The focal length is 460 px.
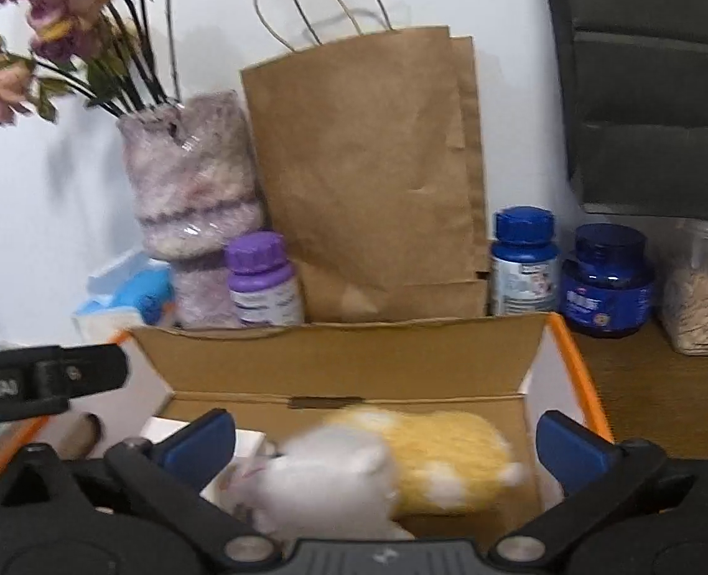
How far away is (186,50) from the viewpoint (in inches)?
18.03

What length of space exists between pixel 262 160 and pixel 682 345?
420 mm

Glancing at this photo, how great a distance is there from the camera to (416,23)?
37.7 centimetres

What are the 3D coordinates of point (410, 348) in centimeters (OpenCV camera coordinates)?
(3.8, 4.1, 30.7)

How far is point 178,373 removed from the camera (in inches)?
14.10

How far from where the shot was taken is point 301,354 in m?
0.33

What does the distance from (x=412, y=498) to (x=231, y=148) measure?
0.34 m

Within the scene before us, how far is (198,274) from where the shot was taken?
0.44 metres

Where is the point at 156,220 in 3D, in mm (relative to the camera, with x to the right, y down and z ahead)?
(-186, -64, 405)

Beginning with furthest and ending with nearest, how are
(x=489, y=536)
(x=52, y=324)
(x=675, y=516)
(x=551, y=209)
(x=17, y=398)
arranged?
(x=52, y=324) > (x=551, y=209) > (x=489, y=536) > (x=17, y=398) > (x=675, y=516)

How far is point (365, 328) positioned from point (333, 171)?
15.3cm

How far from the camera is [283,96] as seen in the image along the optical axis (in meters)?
0.39

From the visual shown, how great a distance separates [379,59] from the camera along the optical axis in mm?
336

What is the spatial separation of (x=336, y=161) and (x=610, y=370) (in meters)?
0.28

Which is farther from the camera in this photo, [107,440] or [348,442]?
[107,440]

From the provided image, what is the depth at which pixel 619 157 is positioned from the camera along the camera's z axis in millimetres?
267

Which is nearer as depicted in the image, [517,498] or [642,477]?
[642,477]

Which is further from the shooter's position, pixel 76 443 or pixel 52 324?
pixel 52 324

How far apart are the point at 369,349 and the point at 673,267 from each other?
0.853ft

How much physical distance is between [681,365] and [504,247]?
7.30 inches

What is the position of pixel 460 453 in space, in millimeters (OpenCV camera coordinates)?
(49, 78, 204)

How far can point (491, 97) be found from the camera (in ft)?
1.26

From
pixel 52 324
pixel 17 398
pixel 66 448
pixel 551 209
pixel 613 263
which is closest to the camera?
pixel 17 398
